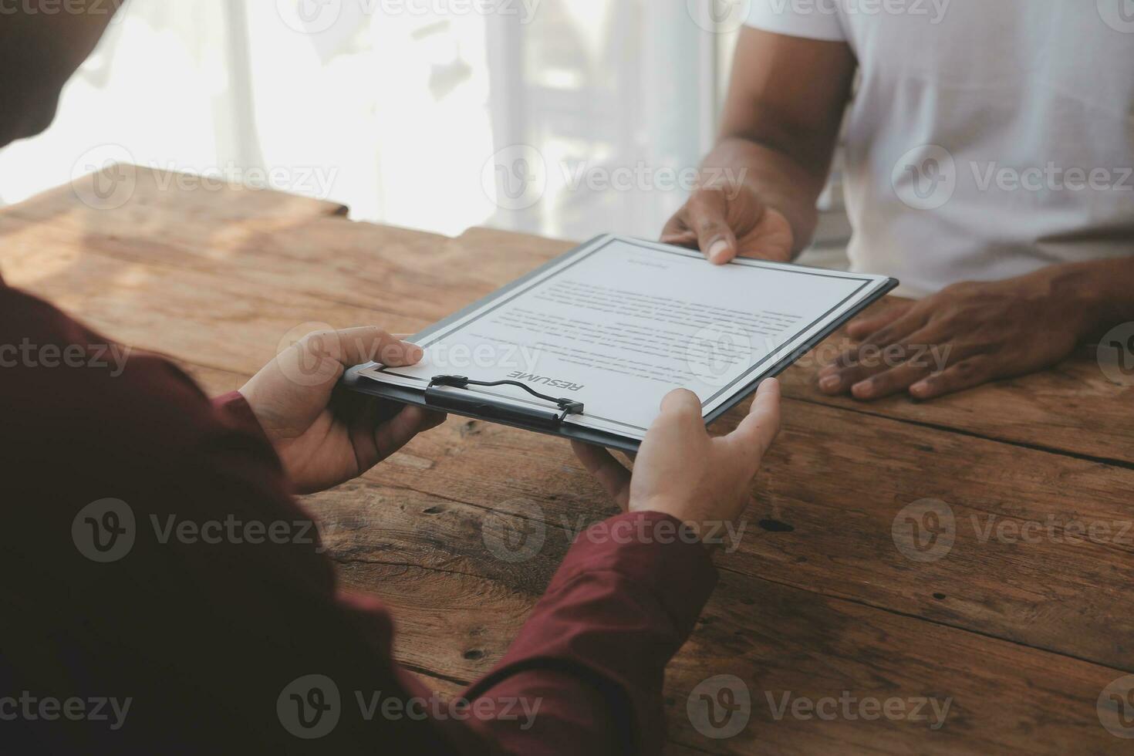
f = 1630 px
Estimate the actual length of the metal clip on clipboard at (497, 407). Answer in a sentence.
Answer:
The estimated length of the metal clip on clipboard at (497, 407) is 97 millimetres.
Compute the real length of the black clipboard at (550, 403). Answer in a sentence.
Answer:
The actual length of the black clipboard at (550, 403) is close to 345 millimetres.
